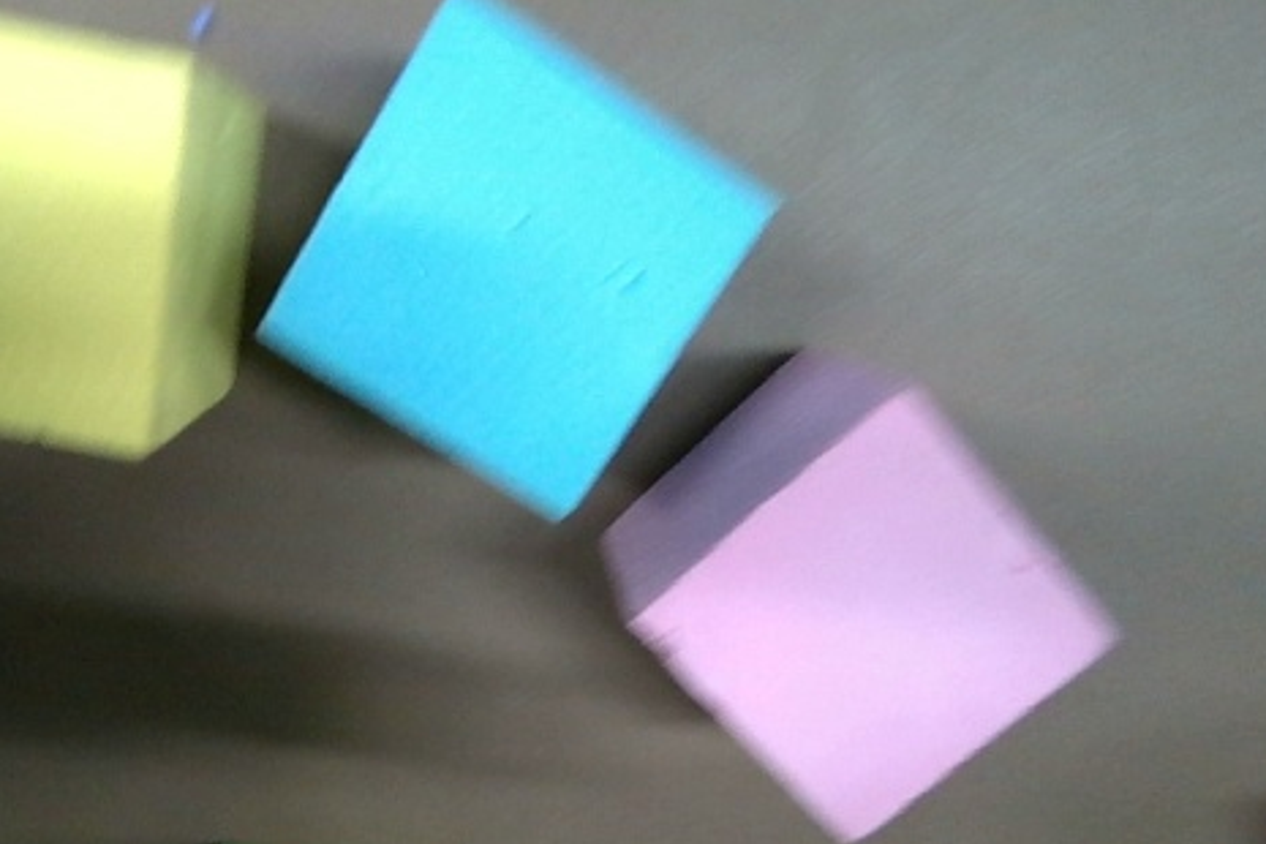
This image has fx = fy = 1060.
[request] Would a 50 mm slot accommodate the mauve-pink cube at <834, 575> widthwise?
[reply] No
